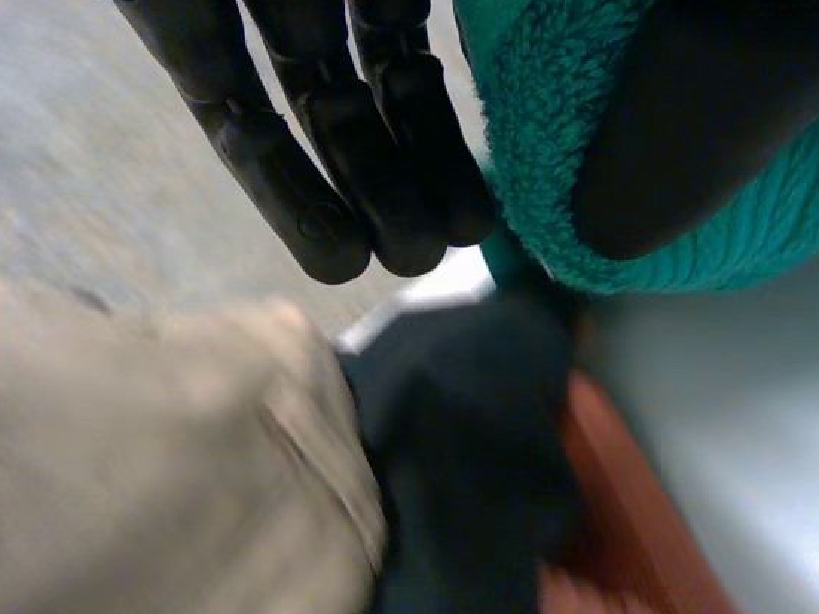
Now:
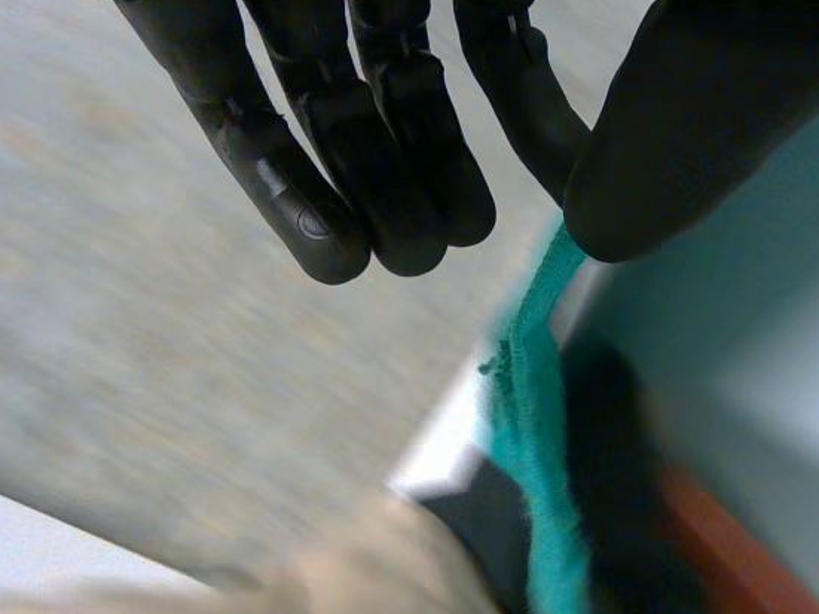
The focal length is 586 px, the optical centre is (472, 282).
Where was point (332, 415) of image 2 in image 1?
[274, 274]
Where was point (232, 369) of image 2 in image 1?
[190, 190]
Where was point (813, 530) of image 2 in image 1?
[704, 477]
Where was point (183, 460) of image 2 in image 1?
[111, 263]
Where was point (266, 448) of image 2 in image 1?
[198, 282]
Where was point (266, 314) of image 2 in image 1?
hidden
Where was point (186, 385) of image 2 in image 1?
[138, 189]
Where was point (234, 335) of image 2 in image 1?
[202, 156]
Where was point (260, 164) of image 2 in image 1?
on the gripper
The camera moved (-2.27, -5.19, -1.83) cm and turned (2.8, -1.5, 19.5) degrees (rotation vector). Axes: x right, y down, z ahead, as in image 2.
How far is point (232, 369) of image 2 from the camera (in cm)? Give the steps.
Match in image 1: (190, 190)
Lens distortion: small
With the camera's turn undone = (190, 190) rotated by (-2.8, 1.5, -19.5) degrees = (200, 315)
Disparity in y = 315 - 369 = -54 px
Pixels from centre = 315 - 282 = 33 px
Depth = (focal length * move down - pixels from centre * move ahead) / disparity = (586 * (-5.19) - 33 * (-1.83)) / (-54) = (-3041.34 - (-60.39)) / (-54) = -2980.95 / (-54) = 55.2 cm
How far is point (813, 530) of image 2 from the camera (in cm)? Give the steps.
Match in image 1: (704, 477)
Lens distortion: small
With the camera's turn undone = (704, 477) rotated by (-2.8, 1.5, -19.5) degrees = (783, 417)
Disparity in y = 417 - 530 = -113 px
Pixels from centre = 417 - 282 = 135 px
Depth = (focal length * move down - pixels from centre * move ahead) / disparity = (586 * (-5.19) - 135 * (-1.83)) / (-113) = (-3041.34 - (-247.05)) / (-113) = -2794.29 / (-113) = 24.7 cm
